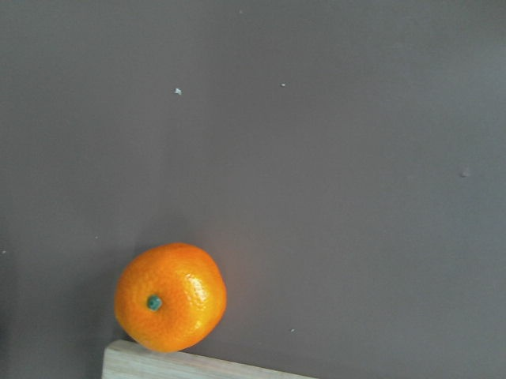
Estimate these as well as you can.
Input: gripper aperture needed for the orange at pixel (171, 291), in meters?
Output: ~0.071 meters
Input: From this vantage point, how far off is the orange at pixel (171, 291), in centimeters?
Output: ~22.7 centimeters
